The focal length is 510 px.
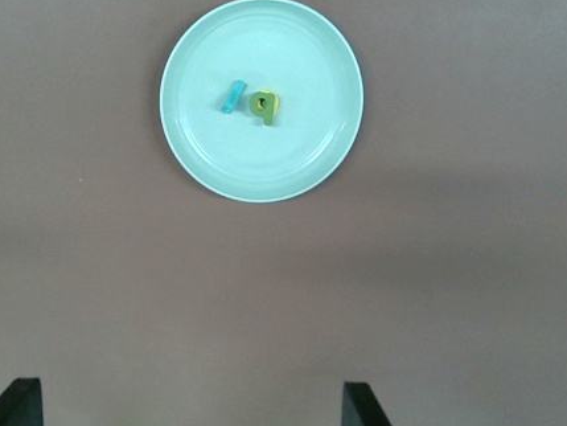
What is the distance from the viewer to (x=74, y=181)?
0.526m

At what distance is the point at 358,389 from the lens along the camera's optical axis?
140 mm

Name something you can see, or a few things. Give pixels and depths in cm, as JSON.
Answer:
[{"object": "green plate", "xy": [302, 146], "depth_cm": 53.5}]

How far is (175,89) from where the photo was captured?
49.5 centimetres

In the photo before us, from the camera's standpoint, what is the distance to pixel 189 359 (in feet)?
1.998

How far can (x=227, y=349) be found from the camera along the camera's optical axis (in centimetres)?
60.9

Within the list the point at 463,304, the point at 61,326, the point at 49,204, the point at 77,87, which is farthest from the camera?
the point at 463,304

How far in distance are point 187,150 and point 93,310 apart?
22.4 cm

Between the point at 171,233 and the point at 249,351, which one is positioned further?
the point at 249,351

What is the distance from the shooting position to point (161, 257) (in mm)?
563

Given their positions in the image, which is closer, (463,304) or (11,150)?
(11,150)

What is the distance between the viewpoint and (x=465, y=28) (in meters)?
0.520

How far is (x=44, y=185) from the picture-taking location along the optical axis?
524mm

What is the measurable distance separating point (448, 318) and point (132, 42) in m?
0.468

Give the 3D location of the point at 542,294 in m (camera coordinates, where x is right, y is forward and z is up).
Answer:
(0.300, 0.627, -0.095)

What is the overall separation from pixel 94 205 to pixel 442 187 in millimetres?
376

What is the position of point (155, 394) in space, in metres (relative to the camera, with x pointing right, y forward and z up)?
(-0.159, 0.620, -0.225)

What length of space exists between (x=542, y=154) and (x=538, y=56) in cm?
10.3
